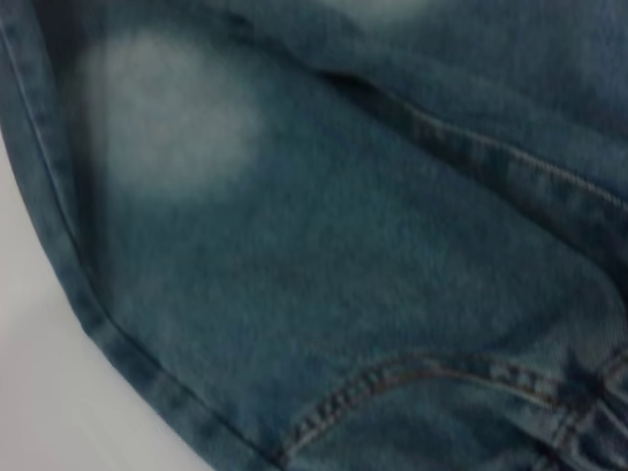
<question>Verify: point (135, 223) has smaller depth from the camera than point (458, 469).</question>
<answer>No.</answer>
<question>hey which is further back, point (57, 282) or point (337, 394)</question>
<answer>Point (57, 282).</answer>
<question>Tell me by how much point (1, 348) is farther from the camera than point (384, 455).</question>
<answer>87 mm.</answer>
<question>Quick one: depth of point (241, 428)?</question>
<answer>307 mm.</answer>
